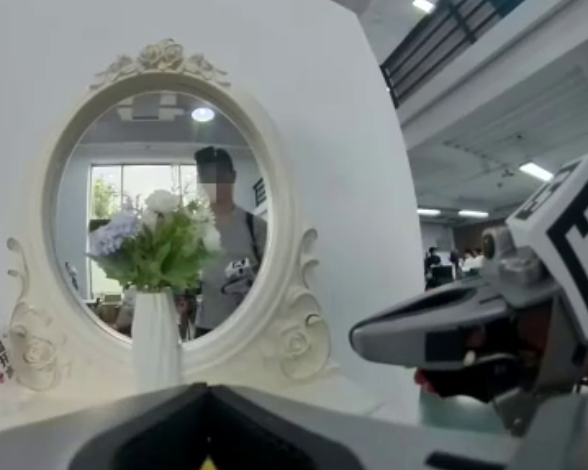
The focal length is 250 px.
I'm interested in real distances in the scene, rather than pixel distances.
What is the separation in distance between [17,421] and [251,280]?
49.9 centimetres

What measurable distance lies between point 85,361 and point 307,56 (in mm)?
933

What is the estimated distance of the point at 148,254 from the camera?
0.301 meters

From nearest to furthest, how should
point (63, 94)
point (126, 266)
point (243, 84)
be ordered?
point (126, 266)
point (63, 94)
point (243, 84)

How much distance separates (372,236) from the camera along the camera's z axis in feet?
2.119

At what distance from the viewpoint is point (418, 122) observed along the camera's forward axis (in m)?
2.863

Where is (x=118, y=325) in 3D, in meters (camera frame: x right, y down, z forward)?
(-0.311, 0.165, 0.352)

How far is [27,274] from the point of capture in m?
0.264

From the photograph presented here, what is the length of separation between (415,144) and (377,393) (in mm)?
3098

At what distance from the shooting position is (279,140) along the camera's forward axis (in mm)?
514

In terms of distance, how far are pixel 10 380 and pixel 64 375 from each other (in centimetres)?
10.3

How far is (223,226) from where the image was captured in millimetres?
497

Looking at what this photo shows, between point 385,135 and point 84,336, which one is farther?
point 385,135

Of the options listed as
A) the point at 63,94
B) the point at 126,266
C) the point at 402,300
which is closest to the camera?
the point at 126,266

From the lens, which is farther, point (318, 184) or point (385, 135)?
point (385, 135)

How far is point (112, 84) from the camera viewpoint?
1.251ft

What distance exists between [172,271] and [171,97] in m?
0.419

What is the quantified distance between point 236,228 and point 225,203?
0.058 m

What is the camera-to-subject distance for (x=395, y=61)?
315.4cm

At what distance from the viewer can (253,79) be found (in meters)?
0.587

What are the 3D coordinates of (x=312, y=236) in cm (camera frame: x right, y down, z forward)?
(3.6, 0.3, 51.0)

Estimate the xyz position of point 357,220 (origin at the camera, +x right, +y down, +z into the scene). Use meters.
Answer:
(0.157, -0.037, 0.635)
